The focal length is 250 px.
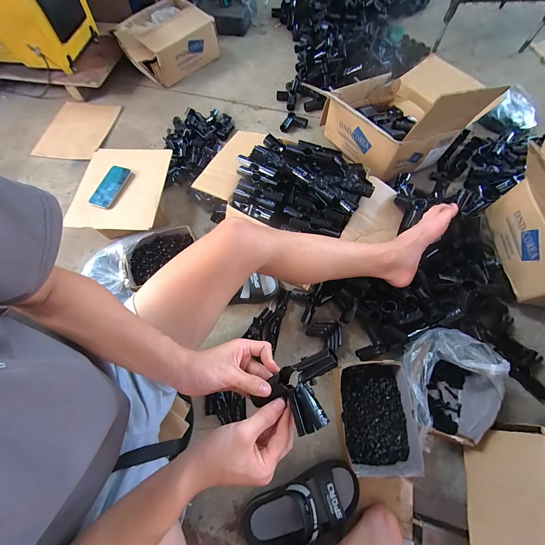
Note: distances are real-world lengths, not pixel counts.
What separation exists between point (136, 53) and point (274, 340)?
4.132 feet

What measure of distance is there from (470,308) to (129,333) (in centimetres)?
71.8

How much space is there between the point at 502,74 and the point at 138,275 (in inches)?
66.21

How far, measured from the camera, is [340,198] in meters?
0.627

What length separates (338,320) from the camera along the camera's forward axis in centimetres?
67.5

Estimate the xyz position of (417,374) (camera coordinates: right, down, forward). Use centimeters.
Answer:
(30.9, 21.8, 53.2)

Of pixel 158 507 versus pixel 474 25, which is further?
pixel 474 25

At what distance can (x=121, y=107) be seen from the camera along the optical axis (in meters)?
1.083

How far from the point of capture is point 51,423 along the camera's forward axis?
0.233m

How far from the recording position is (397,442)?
540 millimetres

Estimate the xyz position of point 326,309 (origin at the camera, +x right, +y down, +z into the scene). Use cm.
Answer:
(15.6, 10.6, 71.5)

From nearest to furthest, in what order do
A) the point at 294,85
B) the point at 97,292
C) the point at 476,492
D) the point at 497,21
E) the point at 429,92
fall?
the point at 97,292 < the point at 476,492 < the point at 429,92 < the point at 294,85 < the point at 497,21

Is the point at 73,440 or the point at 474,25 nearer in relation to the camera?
the point at 73,440

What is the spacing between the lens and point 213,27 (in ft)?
3.443

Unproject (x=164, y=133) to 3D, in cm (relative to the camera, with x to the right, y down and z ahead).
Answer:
(-43.3, -56.1, 100.0)

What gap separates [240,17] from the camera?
125.1cm

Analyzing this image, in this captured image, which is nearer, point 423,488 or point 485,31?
point 423,488

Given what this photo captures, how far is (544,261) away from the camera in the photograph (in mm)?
606

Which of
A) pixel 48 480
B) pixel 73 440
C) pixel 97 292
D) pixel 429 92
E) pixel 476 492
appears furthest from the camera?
pixel 429 92

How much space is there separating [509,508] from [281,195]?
0.783 metres

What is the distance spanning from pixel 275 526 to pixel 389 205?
81.4 centimetres

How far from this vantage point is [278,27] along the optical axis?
51.36 inches

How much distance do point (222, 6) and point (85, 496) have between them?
1.861 meters
